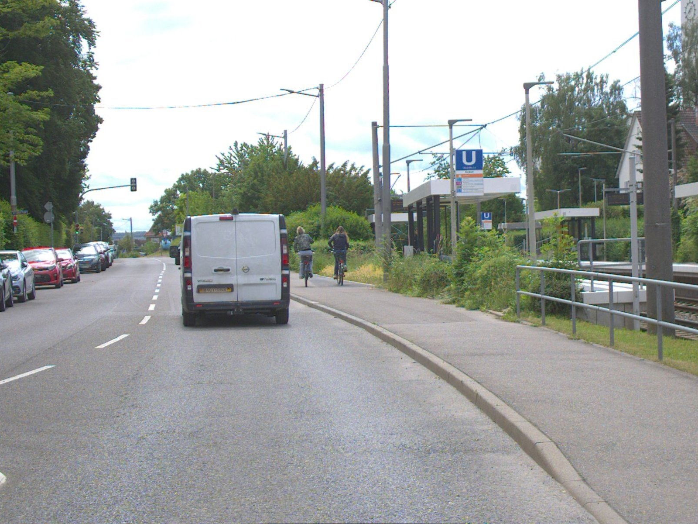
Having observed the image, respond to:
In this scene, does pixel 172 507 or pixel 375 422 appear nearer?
pixel 172 507

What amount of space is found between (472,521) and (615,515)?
0.76 m

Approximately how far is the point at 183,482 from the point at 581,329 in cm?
1322

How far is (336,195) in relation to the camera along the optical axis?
75.0 metres

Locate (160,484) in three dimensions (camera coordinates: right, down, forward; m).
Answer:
(-1.16, 1.35, 9.18)

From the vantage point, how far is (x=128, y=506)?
8411 millimetres

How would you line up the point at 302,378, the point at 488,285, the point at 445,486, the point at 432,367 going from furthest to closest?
the point at 488,285, the point at 432,367, the point at 302,378, the point at 445,486

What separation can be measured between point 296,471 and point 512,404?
307 centimetres

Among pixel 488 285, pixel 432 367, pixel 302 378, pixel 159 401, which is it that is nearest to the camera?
pixel 159 401

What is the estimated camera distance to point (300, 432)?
11.5 meters

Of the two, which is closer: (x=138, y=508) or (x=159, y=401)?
(x=138, y=508)

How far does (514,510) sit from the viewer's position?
8.39 meters

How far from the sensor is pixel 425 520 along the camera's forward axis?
810cm

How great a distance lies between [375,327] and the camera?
24.3 meters

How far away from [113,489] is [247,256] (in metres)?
16.0

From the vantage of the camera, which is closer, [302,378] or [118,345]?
[302,378]

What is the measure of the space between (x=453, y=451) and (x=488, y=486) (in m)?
1.48

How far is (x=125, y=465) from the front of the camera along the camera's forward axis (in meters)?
9.93

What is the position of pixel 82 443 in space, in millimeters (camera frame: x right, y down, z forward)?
(-1957, 1324, 10976)

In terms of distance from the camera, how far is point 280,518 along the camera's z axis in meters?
8.05

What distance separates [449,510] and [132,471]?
2.26m

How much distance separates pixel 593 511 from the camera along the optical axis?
26.9 feet

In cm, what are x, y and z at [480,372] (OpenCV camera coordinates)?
(131, 109, 1490)
